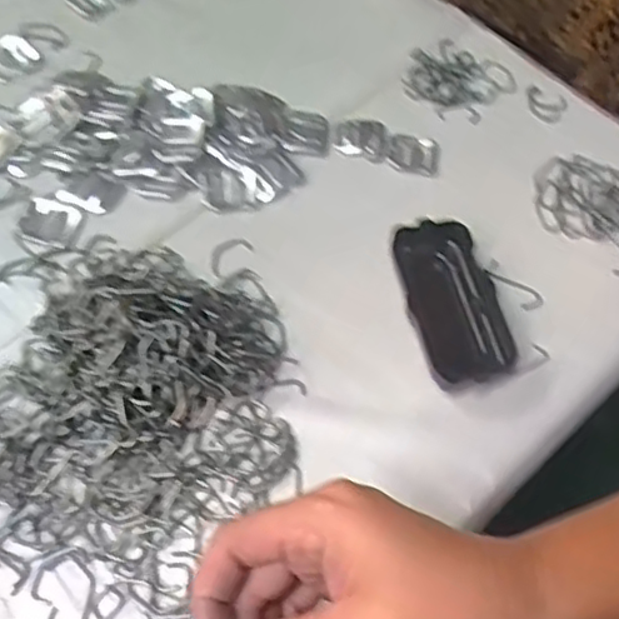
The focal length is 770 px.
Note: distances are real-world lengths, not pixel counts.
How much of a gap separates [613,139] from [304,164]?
225 millimetres

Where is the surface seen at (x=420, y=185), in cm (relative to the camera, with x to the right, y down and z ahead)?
(7.6, -8.4, 52.6)

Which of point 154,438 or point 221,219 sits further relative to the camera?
point 221,219

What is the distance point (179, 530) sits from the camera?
401 mm

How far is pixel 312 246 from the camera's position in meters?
0.51

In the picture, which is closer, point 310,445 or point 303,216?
point 310,445

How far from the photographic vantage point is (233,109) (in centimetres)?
55.7

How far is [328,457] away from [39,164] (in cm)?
27.9

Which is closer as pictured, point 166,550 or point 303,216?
point 166,550

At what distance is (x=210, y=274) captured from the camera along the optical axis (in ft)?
1.60

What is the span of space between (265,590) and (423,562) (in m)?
0.06

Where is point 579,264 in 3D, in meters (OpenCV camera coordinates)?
(0.179, -0.030, 0.498)

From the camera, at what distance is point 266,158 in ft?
1.72

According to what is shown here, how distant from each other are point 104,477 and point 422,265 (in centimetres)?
22.9

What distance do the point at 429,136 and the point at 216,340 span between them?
0.23m

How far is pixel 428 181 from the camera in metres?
0.53

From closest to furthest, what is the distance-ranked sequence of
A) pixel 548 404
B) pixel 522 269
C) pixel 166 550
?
pixel 166 550
pixel 548 404
pixel 522 269

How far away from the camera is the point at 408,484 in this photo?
42.1 centimetres

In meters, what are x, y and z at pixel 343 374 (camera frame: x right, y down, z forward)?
(0.020, 0.039, 0.454)

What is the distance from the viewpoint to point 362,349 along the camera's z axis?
467mm

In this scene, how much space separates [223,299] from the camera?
1.481 feet

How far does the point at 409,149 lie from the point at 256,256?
0.455ft

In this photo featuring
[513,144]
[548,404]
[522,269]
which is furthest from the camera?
[513,144]
